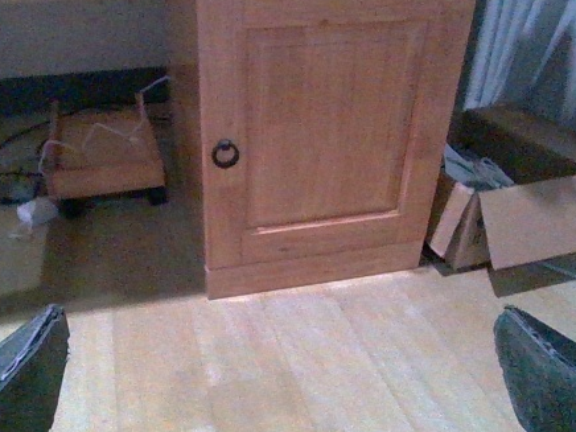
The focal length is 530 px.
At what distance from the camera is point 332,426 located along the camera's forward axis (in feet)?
2.369

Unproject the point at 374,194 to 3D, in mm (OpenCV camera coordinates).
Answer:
(142, -35, 897)

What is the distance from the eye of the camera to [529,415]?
9.5 cm

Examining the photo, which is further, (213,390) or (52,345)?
(213,390)

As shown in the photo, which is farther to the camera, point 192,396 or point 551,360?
point 192,396

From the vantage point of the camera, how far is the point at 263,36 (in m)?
0.712

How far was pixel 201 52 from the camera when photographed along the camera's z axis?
0.697 meters

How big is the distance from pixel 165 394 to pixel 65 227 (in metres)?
0.523

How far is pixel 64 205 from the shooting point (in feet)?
3.819

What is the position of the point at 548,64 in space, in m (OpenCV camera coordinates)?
(0.557, -0.327, 1.180)

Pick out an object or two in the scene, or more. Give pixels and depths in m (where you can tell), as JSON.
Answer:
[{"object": "cabinet door", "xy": [332, 110], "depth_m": 0.802}, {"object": "cardboard box", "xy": [531, 209]}]

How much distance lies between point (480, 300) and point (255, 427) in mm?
478

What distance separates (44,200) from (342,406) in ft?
2.729

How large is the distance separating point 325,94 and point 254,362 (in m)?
0.420

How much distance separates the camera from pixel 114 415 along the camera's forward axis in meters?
0.708

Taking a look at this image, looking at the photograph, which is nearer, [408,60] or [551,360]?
[551,360]

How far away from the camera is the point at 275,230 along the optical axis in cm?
86.5

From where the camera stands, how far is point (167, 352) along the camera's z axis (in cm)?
81.8
